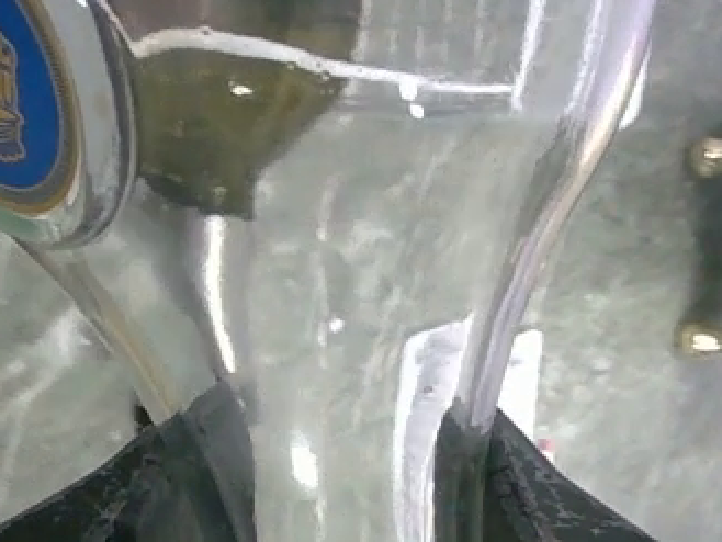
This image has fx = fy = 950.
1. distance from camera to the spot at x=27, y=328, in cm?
28.3cm
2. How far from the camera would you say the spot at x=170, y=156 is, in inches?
4.1in
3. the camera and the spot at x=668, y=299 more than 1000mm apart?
No
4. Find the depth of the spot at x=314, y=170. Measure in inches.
4.1in
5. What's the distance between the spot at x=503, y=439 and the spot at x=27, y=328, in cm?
20.3cm
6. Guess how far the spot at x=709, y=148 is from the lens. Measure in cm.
58.3cm
